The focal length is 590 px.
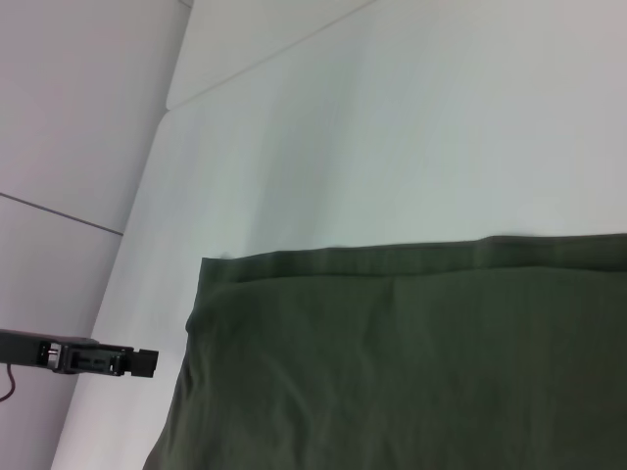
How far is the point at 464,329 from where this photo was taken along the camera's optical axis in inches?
13.01

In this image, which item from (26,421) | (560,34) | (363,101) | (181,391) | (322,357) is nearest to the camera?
(560,34)

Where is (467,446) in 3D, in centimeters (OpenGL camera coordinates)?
(7.6, -10.7, -30.7)

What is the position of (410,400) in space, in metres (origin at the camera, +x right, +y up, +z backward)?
(0.053, -0.095, -0.344)

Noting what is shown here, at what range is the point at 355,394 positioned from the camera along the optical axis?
381mm

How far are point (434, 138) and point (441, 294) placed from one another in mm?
116

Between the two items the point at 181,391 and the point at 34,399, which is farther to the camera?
the point at 34,399

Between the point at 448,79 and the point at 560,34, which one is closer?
the point at 560,34

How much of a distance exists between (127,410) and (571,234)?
547 mm

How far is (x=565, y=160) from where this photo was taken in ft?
1.049

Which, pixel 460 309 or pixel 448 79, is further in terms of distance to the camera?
pixel 448 79

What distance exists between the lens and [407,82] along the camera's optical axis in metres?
0.452

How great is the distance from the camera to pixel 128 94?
36.92 inches

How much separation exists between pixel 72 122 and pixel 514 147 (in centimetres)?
73.7

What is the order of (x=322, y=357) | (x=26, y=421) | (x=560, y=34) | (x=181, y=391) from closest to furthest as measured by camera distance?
(x=560, y=34) → (x=322, y=357) → (x=181, y=391) → (x=26, y=421)

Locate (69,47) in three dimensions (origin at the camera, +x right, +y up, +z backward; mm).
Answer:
(-374, 283, -893)

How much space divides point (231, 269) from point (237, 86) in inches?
10.36

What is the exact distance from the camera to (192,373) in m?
0.552

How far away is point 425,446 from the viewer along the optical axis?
327mm

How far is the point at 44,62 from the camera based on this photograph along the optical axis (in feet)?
2.867

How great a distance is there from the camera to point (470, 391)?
0.315 m

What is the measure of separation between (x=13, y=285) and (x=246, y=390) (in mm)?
537

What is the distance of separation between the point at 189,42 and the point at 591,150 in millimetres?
751
